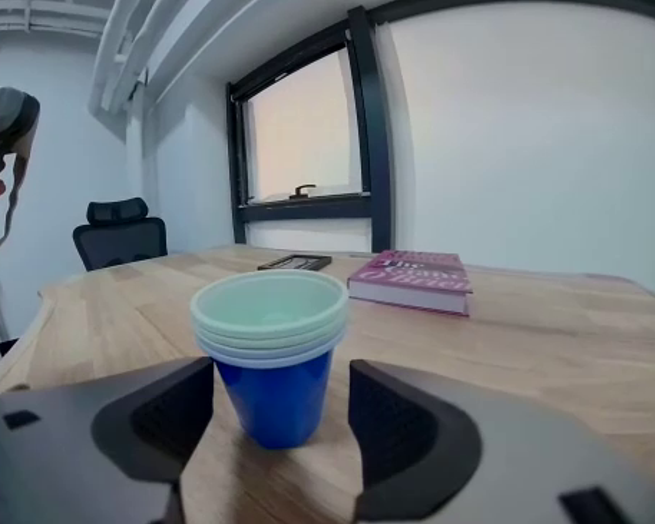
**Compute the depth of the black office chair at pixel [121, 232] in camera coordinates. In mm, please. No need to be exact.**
821 millimeters.

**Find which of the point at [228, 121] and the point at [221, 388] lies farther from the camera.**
The point at [228, 121].

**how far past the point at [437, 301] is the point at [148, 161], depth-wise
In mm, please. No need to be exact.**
1005 millimeters.

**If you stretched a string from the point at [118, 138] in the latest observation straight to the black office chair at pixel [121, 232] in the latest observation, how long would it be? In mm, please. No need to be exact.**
1282 millimeters.

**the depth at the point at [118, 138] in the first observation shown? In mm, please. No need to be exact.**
1187 millimeters.

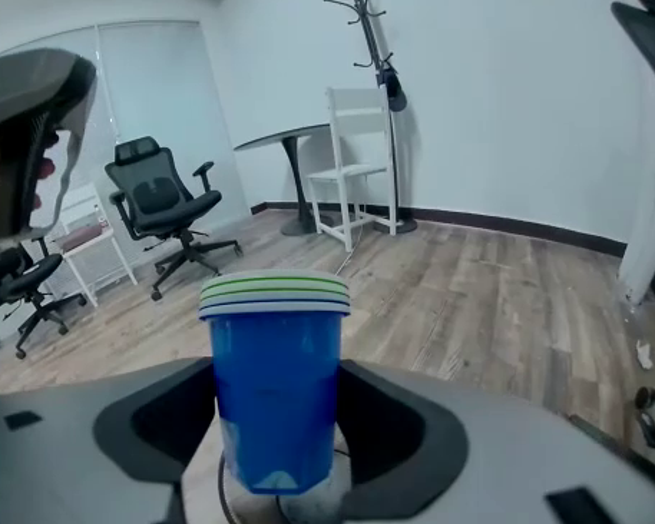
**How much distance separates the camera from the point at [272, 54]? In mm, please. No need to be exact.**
1364 millimeters.

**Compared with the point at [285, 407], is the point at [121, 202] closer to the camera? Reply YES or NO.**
NO.

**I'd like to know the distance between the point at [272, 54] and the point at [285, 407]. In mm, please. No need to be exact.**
2274 millimeters.

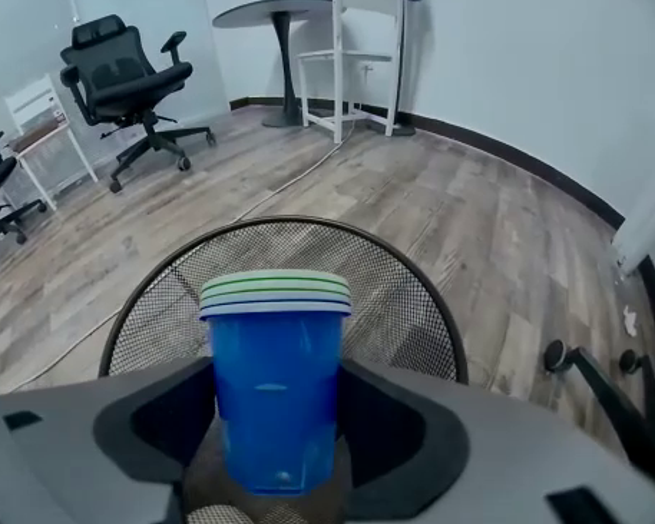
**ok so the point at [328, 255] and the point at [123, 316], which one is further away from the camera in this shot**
The point at [328, 255].

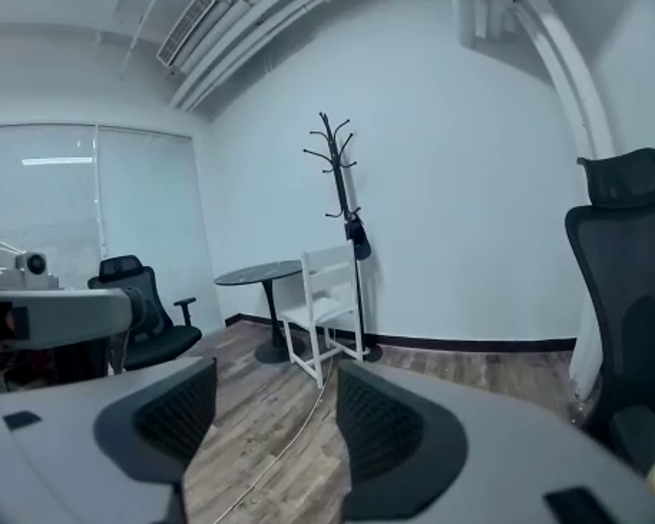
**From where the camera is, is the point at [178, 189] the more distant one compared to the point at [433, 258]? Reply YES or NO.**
YES.

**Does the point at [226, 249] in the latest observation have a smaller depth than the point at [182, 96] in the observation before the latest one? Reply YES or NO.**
NO.

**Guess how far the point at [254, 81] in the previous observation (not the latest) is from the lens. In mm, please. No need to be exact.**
1620 millimeters.

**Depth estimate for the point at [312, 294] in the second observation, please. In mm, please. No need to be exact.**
91 millimeters.

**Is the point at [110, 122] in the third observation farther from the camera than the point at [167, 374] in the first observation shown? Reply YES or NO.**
YES.

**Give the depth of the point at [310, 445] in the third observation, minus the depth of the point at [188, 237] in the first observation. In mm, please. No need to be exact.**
-1116 millimeters.

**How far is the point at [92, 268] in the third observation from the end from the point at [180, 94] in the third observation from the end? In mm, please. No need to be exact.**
1786 millimeters.

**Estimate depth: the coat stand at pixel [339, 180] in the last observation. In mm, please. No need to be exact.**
1402 millimeters.

